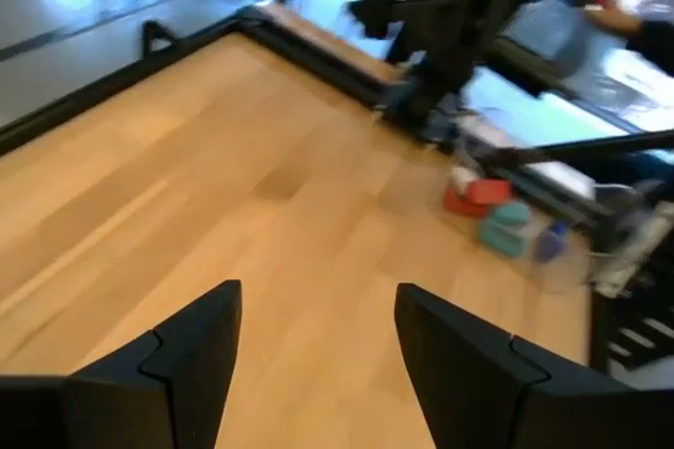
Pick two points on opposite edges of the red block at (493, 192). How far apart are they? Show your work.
Physical span ≈ 6.8 cm
Endpoints: (467, 192), (511, 192)
Apparent span = 511 - 467 = 44 px
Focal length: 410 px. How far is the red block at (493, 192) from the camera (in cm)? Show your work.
Distance from the camera = focal length * physical span / apparent span = 410 * 6.8 / 44 = 63.4 cm
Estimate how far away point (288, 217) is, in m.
0.52
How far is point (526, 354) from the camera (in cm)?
6.6
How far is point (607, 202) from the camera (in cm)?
62.2
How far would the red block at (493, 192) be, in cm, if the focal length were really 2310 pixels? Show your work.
Distance from the camera = focal length * physical span / apparent span = 2310 * 6.8 / 44 = 357.0 cm
